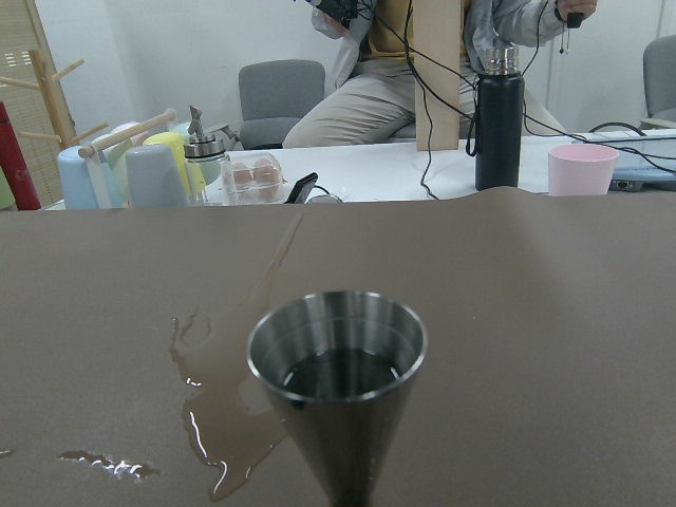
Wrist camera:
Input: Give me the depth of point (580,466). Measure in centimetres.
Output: 22.1
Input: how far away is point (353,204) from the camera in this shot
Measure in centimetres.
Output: 54.6
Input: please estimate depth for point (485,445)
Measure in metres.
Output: 0.236
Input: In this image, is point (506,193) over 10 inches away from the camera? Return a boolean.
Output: True
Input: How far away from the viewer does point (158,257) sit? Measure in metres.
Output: 0.468
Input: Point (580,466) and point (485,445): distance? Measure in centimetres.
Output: 4.2
